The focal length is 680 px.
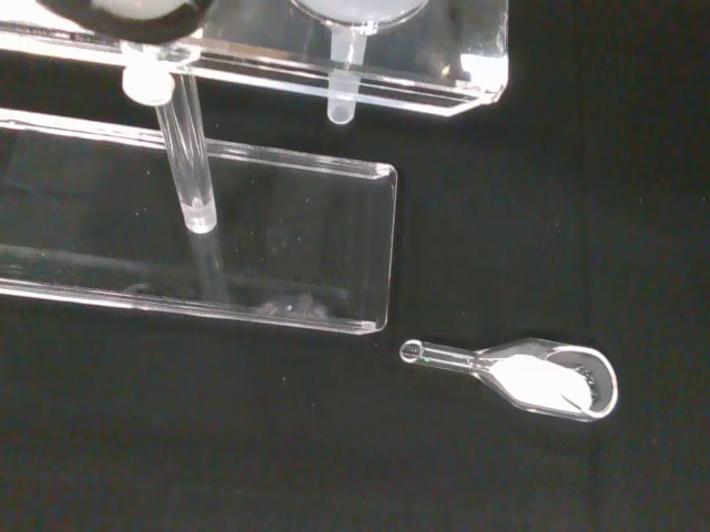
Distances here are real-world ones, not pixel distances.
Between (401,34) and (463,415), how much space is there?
20.7 centimetres

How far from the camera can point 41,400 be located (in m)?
0.31

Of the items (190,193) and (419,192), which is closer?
(190,193)

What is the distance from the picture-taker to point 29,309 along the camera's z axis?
0.32m

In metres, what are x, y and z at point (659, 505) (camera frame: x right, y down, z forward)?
(0.144, 0.115, 0.327)

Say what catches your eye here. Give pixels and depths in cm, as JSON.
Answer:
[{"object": "rail", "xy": [448, 81], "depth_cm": 17.3}]

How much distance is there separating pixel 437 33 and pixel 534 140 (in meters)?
0.23

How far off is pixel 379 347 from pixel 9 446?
171 millimetres

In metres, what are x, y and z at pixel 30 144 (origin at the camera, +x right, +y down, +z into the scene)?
(-0.168, -0.063, 0.351)

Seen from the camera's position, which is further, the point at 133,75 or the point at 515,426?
the point at 515,426

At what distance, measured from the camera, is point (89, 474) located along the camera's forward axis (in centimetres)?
29.7

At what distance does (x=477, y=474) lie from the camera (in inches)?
12.61

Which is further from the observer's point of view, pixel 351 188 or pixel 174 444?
pixel 351 188

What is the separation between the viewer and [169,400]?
0.31 meters

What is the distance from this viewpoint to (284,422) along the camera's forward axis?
0.32m

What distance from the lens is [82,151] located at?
1.160 ft

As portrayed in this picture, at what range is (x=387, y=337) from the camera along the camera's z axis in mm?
339

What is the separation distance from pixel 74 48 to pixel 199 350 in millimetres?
181
